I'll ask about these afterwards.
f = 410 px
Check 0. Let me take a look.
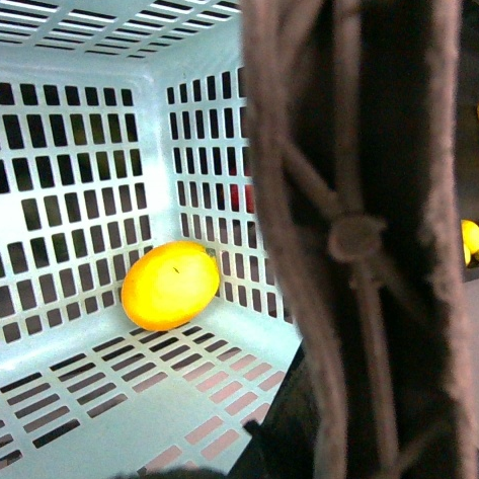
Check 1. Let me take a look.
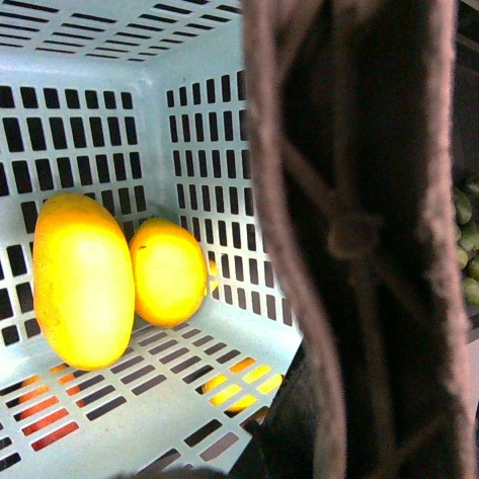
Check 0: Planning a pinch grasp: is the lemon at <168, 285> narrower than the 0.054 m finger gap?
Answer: no
